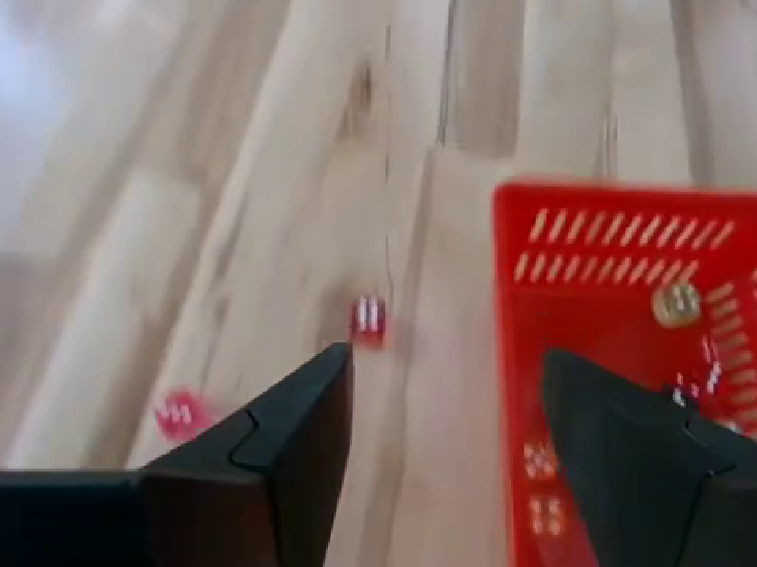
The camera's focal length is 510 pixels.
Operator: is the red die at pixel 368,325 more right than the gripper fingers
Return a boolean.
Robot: False
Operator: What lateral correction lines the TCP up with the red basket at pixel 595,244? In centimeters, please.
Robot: Right by 6.5 centimeters.
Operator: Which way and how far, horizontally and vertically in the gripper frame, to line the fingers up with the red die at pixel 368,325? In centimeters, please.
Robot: Left by 2.3 centimeters and down by 2.8 centimeters.
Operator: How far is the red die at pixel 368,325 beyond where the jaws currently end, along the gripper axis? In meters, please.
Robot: 0.089 meters.
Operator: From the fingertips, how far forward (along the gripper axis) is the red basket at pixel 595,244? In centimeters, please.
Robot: 9.4 centimeters.
